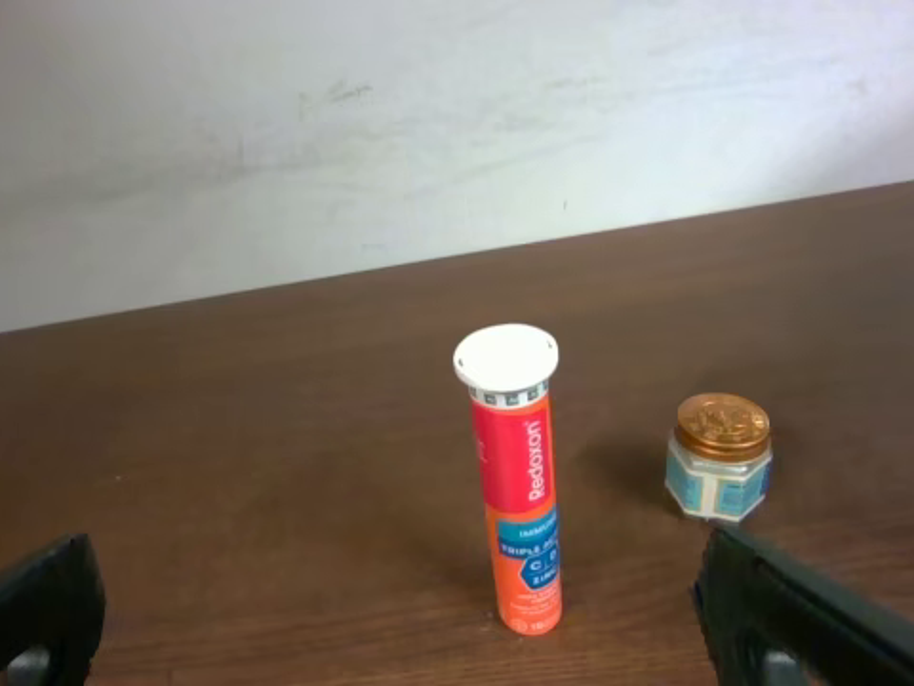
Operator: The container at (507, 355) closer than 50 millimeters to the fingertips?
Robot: no
